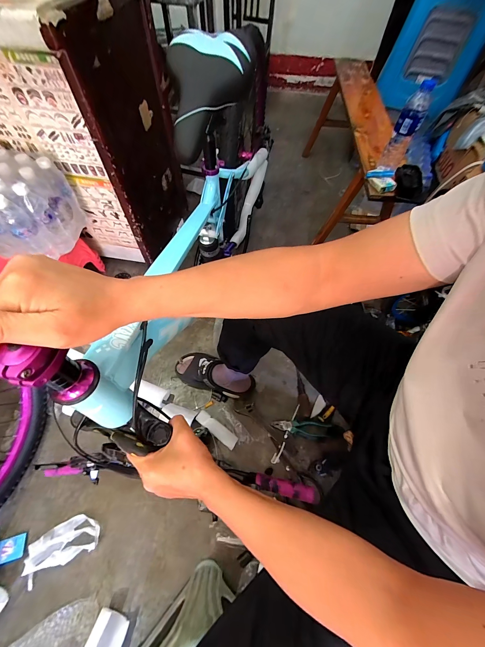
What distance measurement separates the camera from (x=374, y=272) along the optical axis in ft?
0.922

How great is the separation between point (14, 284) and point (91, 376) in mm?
134

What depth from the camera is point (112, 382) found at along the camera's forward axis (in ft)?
1.052

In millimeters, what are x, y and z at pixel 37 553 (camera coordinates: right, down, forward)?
(-520, 583, 662)

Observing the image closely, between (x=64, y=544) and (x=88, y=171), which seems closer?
(x=64, y=544)

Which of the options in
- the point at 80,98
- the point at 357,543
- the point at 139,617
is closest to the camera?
the point at 357,543

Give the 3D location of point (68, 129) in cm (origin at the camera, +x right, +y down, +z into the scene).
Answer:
(-45.8, -50.9, 68.7)

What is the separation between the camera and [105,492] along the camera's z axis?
0.766 m

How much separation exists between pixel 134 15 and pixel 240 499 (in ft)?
3.602

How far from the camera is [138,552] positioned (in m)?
0.690

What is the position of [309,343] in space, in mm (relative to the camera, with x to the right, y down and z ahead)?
(119, 35, 463)

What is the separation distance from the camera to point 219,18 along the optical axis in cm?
96.1

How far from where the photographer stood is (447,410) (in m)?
0.309

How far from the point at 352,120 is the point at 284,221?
18.73 inches

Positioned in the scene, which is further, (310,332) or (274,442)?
(274,442)

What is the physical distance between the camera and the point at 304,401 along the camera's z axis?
0.864 metres

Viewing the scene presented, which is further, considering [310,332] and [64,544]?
[64,544]

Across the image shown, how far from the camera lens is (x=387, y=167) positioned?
2.770 feet

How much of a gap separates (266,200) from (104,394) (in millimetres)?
1321

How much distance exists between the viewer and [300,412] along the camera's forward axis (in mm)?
852

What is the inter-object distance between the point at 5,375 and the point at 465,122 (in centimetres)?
172.8

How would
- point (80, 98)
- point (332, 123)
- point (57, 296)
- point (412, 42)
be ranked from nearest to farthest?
1. point (57, 296)
2. point (80, 98)
3. point (412, 42)
4. point (332, 123)

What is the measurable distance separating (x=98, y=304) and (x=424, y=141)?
5.788ft
